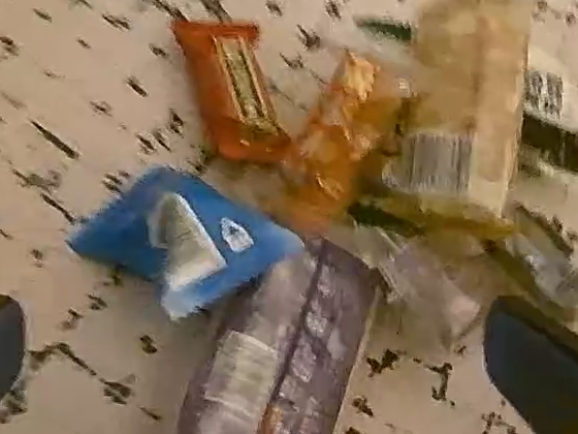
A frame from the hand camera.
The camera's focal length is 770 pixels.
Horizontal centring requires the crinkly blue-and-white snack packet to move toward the right.
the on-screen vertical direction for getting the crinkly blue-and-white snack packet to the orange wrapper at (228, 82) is up
